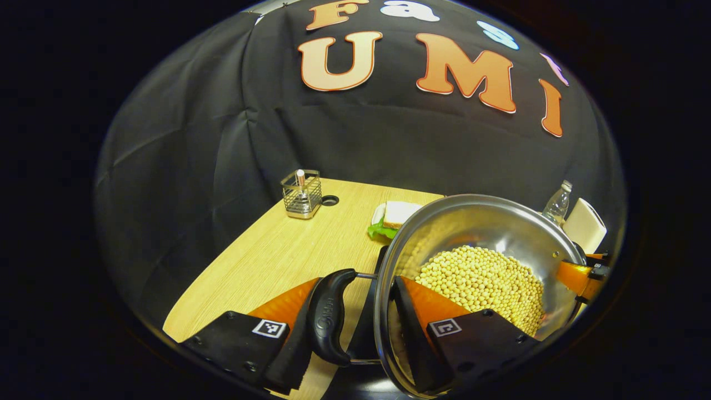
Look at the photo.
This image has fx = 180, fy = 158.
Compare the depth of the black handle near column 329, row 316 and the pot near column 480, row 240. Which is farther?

the pot

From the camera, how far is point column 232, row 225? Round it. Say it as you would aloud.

sixty centimetres

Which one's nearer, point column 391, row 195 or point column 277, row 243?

point column 277, row 243

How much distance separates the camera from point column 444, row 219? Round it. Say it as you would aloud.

eighteen centimetres

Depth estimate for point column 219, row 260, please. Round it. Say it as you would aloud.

twenty-seven centimetres

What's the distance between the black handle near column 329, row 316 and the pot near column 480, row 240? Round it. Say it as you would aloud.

twenty-two centimetres

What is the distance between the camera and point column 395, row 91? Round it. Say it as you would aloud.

forty-seven centimetres

